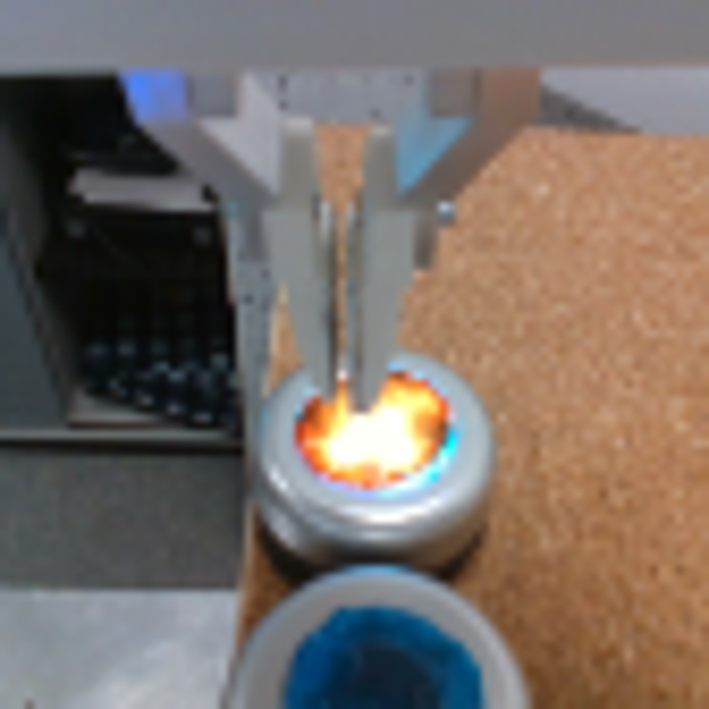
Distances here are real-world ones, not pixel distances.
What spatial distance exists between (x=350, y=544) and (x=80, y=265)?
54.98 inches

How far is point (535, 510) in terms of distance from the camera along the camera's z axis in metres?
0.267

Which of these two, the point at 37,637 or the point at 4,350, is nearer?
the point at 37,637

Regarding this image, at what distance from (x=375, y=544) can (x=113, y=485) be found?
153.0 centimetres

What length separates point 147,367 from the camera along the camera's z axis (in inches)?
66.67

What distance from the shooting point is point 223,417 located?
162.6 cm

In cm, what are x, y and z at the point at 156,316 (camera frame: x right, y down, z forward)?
(-41.4, -7.9, 177.9)

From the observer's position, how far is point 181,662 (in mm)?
654

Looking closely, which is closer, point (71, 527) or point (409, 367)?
point (409, 367)

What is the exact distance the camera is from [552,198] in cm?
37.3

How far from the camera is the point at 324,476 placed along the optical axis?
0.754ft

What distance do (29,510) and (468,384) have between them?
153.2 cm

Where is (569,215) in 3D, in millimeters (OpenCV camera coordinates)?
(85, -58, 366)

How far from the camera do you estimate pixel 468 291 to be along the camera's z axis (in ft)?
1.093

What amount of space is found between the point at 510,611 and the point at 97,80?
1.571 meters

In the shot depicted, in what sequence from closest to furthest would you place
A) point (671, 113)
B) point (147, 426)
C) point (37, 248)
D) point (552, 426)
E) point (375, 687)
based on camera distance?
point (375, 687) → point (552, 426) → point (671, 113) → point (37, 248) → point (147, 426)

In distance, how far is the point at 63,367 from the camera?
1.629 meters

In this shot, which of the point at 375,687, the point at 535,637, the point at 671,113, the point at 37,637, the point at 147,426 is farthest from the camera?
the point at 147,426

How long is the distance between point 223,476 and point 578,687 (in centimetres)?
149.0

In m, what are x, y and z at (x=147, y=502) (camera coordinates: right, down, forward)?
(-0.396, 0.270, 1.640)

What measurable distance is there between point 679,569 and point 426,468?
3.29 inches

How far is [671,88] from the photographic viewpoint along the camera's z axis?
0.861 m

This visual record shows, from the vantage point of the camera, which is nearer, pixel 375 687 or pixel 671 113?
pixel 375 687
